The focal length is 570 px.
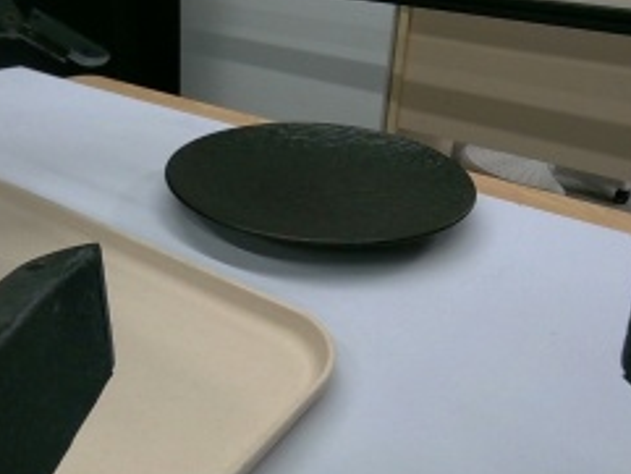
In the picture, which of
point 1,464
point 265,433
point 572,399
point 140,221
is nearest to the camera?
point 1,464

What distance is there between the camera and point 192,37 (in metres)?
1.730

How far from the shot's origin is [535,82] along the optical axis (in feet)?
4.225

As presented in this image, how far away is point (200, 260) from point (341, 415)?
0.134 metres

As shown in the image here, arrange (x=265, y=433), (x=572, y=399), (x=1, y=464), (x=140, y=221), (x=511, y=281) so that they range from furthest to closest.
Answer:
(x=140, y=221) → (x=511, y=281) → (x=572, y=399) → (x=265, y=433) → (x=1, y=464)

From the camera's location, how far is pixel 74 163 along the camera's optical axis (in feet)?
1.414

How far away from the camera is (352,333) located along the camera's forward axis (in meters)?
0.267

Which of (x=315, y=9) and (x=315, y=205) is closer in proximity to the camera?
(x=315, y=205)

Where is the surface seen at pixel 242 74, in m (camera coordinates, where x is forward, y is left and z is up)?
(1.696, 0.219, 0.486)

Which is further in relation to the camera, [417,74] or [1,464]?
[417,74]

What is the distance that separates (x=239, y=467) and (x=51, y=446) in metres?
0.118

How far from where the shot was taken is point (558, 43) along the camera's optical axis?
1223 millimetres

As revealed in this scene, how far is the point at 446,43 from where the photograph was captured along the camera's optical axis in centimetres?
136.8

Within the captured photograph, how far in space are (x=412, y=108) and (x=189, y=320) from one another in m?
1.319

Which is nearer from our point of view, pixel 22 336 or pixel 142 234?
pixel 22 336

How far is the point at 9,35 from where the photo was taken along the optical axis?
285 millimetres

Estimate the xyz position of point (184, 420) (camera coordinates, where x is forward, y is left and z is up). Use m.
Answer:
(0.211, 0.048, -0.068)

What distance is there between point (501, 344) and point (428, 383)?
0.050 m

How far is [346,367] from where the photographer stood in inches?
9.68

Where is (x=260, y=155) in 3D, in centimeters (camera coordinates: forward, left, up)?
(43.2, 4.2, 6.2)

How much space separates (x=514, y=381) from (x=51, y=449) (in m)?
0.212

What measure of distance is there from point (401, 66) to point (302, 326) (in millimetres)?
1310

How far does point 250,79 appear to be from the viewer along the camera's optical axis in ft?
5.539
